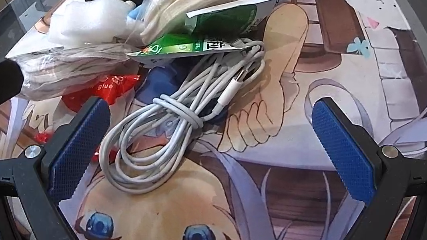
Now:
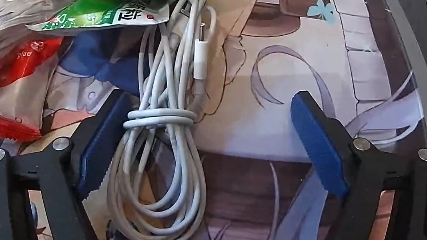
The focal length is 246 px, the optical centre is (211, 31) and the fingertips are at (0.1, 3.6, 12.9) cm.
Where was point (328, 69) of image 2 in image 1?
[366, 95]
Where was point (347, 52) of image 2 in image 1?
[381, 80]
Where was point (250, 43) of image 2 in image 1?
[302, 78]
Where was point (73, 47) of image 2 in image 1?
[147, 83]
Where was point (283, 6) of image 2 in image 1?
[326, 45]
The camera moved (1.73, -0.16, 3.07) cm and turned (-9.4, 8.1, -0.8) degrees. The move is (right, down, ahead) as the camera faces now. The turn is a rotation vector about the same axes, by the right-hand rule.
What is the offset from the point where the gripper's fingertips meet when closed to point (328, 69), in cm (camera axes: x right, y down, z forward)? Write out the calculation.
In image 1: (366, 95)
Lens distortion: too large to triangulate
Depth ≈ 14.1 cm
Right of the camera ≈ 7.3 cm
Down from the camera ≈ 2.3 cm
Offset = (right, down, depth) − fingertips = (7.3, 2.3, 14.1) − (0.1, 3.6, 12.9) = (7.2, -1.3, 1.2) cm
If I closed now, would that point be between the fingertips? no
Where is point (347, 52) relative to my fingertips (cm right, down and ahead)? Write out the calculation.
In image 1: (381, 80)
Lens distortion: too large to triangulate
Depth ≈ 15.0 cm
Right of the camera ≈ 9.3 cm
Down from the camera ≈ 1.4 cm
Offset = (right, down, depth) − fingertips = (9.3, 1.4, 15.0) − (0.1, 3.6, 12.9) = (9.2, -2.2, 2.1) cm
If I closed now, would that point be between the fingertips? no
